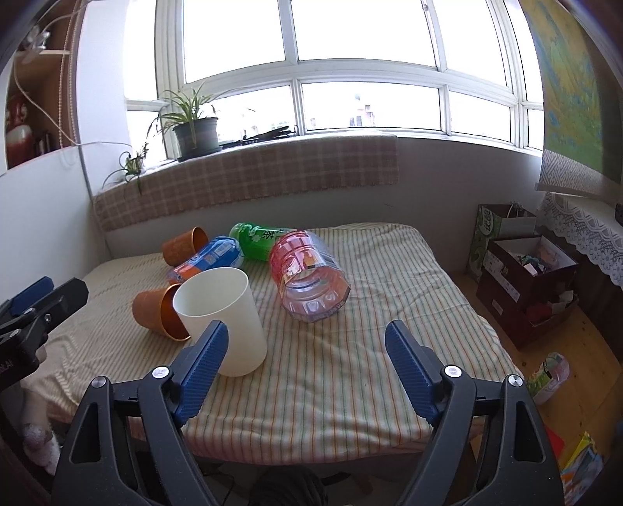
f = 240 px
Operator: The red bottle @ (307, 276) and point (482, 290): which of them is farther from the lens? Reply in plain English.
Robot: Farther: point (482, 290)
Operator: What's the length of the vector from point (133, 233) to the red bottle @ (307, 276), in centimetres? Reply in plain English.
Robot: 64.7 centimeters or so.
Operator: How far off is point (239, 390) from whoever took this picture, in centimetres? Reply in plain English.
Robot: It's about 20.3 centimeters away.
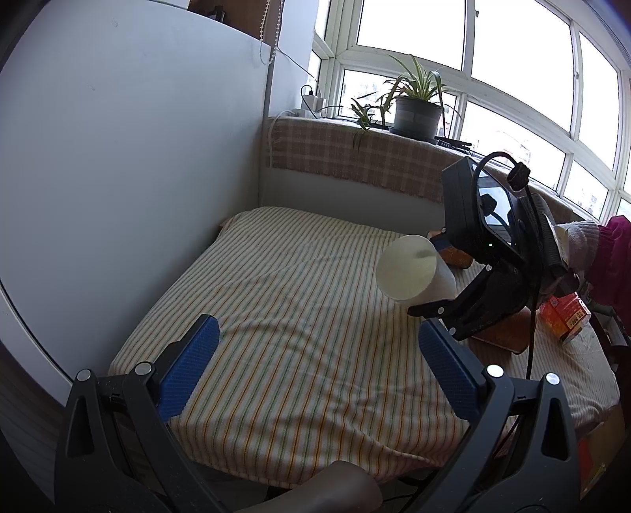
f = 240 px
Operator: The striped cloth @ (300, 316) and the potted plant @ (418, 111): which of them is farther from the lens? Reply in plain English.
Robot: Farther: the potted plant
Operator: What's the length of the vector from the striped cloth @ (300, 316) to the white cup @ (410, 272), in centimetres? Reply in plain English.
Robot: 13.5 centimeters or so.
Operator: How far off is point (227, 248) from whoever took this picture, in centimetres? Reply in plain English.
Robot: It's about 36.7 centimeters away.
